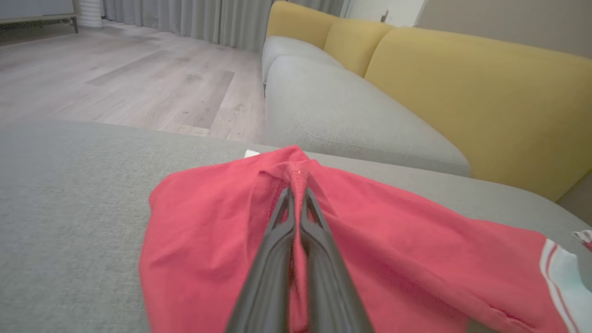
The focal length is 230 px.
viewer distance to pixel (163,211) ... 17.6 cm
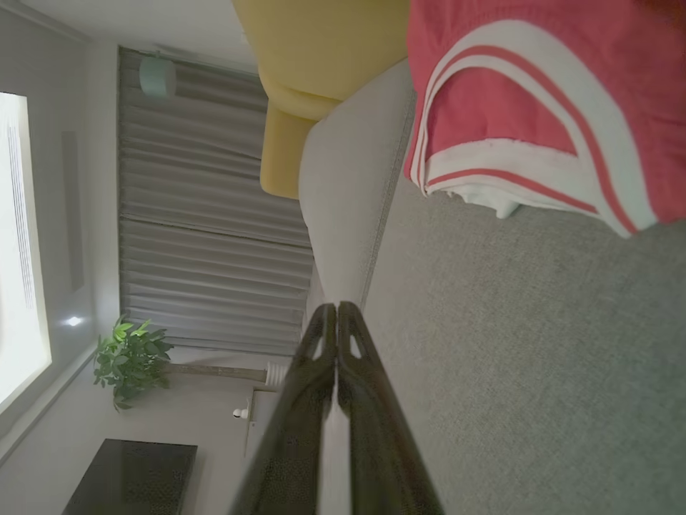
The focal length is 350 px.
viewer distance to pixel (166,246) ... 361.4 cm
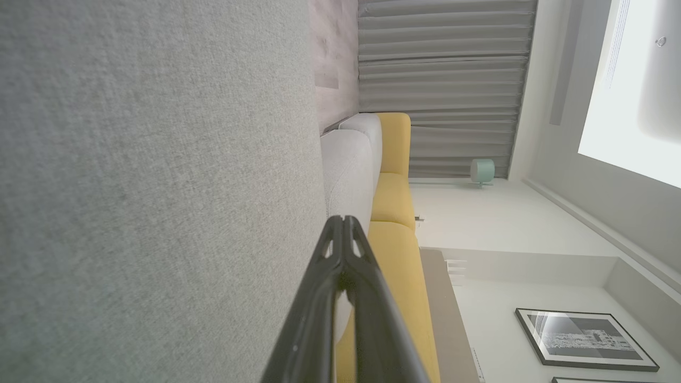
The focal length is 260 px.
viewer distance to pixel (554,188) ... 287.9 cm
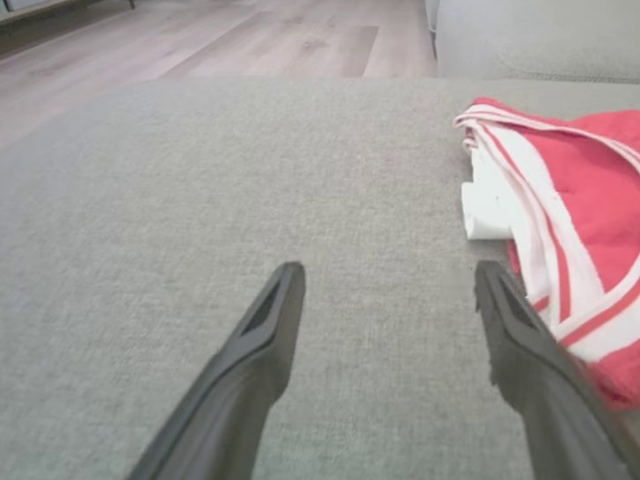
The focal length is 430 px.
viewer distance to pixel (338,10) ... 250.8 cm
